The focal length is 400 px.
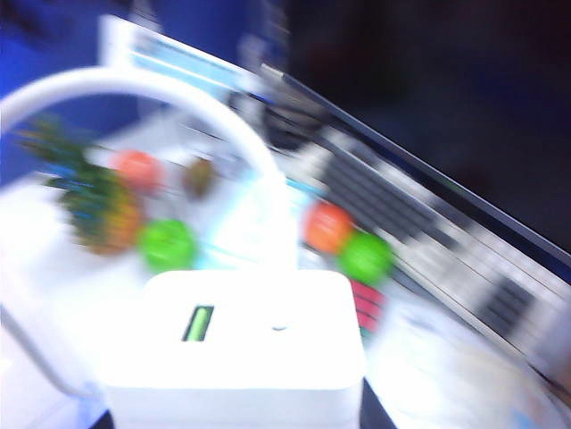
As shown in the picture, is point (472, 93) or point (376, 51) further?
point (376, 51)

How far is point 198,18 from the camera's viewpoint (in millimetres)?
738

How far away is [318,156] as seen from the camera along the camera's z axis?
0.713 m

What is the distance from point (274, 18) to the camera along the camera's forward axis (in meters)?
0.620

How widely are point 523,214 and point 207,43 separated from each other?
62.6 cm

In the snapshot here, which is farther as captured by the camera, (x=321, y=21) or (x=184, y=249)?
(x=184, y=249)

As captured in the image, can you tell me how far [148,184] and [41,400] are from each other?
1.026ft

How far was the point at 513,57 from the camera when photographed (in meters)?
0.363

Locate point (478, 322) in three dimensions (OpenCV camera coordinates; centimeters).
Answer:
(25.4, 14.8, 55.2)

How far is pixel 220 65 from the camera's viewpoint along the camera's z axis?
740 mm

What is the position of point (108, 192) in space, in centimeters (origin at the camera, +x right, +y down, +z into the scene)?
(-23.8, -2.7, 53.3)

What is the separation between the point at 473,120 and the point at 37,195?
0.668m

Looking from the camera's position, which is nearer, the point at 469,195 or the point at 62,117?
the point at 469,195

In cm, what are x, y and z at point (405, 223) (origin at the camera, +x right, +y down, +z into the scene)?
(18.0, 1.7, 63.4)

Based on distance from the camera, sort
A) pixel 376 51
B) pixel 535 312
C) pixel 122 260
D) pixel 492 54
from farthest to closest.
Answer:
pixel 122 260 → pixel 535 312 → pixel 376 51 → pixel 492 54

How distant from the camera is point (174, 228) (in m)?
0.576

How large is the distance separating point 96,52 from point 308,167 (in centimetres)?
38.3

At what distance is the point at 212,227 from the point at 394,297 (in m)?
0.297

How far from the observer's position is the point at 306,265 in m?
0.608

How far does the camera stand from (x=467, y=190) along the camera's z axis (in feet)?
1.623

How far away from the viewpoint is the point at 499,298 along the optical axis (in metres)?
0.566

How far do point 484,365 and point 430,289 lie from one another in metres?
0.116

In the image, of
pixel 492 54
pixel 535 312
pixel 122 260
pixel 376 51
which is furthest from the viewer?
pixel 122 260
